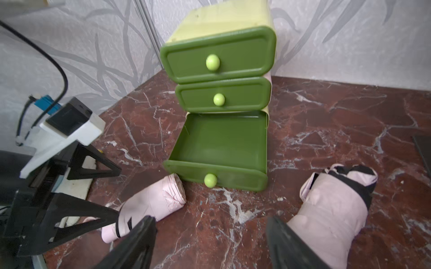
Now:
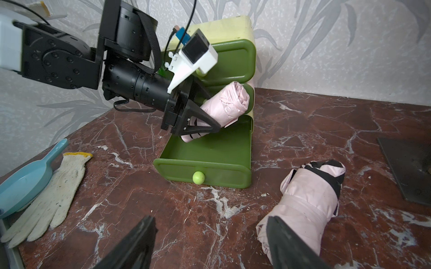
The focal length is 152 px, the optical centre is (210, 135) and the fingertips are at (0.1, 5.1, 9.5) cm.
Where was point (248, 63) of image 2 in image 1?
[267, 53]
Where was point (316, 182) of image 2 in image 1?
[343, 192]
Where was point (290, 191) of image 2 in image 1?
[312, 200]
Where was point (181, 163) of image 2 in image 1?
[192, 165]
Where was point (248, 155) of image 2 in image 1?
[263, 157]
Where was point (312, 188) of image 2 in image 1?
[339, 199]
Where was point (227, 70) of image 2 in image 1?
[242, 62]
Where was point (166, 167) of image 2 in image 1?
[176, 168]
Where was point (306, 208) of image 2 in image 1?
[332, 222]
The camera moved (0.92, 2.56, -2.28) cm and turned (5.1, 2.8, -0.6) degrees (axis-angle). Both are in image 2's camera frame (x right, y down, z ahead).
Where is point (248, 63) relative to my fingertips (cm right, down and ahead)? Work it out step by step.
Match in image 1: (267, 53)
Lens distortion: small
Corrected for the turn = (267, 53) rotated by (-5.1, -2.8, 0.6) degrees = (257, 71)
Parallax in x = 257 - 248 = 9 px, too small to triangulate
Estimated depth ≈ 27.5 cm
Right of the camera ≈ 6.9 cm
Down from the camera ≈ -12.3 cm
From the fingertips = (right, down, depth) - fingertips = (6.9, -12.3, 27.5) - (0.1, 5.1, 9.5) = (6.8, -17.4, 18.0) cm
Between the fingers? no
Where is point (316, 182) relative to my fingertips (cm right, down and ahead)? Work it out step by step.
Match in image 1: (343, 192)
Lens distortion: small
Corrected for the turn = (343, 192) rotated by (-5.1, -2.8, 0.6) degrees = (334, 207)
Parallax in y = 207 - 182 = 25 px
Pixels from centre = 207 - 135 = 72 px
Depth = (focal length × move down - pixels from centre × move ahead) / parallax = (152 × 2.56 - 72 × (-2.28)) / 25 = (389.12 - (-164.16)) / 25 = 553.28 / 25 = 22.1 cm
Right of the camera ≈ 15.4 cm
Down from the camera ≈ 6.4 cm
From the fingertips = (right, down, depth) - fingertips = (15.4, 6.4, 22.1) - (0.1, 5.1, 9.5) = (15.3, 1.3, 12.6) cm
Between the fingers? no
